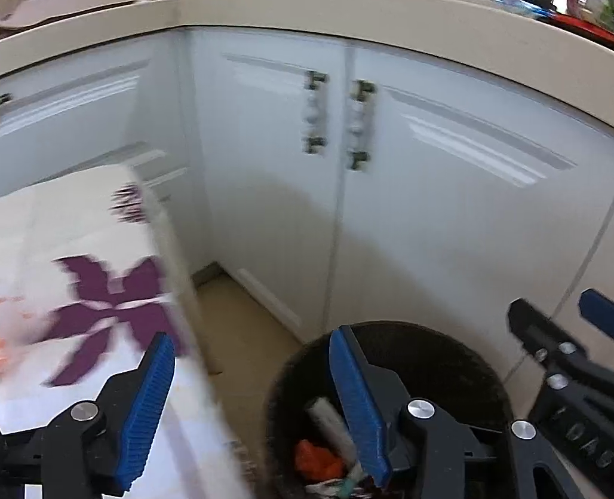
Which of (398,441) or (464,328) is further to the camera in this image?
(464,328)

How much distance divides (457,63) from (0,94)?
2.184 ft

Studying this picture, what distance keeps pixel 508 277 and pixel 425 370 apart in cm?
15.5

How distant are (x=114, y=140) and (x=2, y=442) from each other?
2.292ft

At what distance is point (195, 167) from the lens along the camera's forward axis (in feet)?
2.65

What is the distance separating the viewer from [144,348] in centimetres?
18.5

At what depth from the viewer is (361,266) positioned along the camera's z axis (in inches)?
22.73

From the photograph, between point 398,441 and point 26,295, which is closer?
point 398,441

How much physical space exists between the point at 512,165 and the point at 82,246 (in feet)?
1.34

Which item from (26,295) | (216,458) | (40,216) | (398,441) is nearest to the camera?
(398,441)

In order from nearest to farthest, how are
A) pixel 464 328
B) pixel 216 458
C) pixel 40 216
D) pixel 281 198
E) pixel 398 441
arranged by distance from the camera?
pixel 398 441 < pixel 216 458 < pixel 40 216 < pixel 464 328 < pixel 281 198

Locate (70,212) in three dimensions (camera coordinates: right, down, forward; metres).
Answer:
(-0.216, -0.035, 0.287)

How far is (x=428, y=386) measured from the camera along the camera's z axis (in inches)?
17.24

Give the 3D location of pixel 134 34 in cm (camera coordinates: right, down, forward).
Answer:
(-30.2, -40.0, 53.6)

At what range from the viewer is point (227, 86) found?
61.2cm

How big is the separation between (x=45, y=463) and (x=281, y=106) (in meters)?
0.56

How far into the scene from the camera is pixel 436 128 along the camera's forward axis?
1.250 feet

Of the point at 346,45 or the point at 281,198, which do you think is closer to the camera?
the point at 346,45

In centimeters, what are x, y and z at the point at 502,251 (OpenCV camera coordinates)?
(22.7, 0.2, 38.2)

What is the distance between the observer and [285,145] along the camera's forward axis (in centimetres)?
57.7

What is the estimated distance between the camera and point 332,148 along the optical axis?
506mm

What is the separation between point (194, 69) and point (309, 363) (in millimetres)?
607

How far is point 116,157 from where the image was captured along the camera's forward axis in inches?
25.47
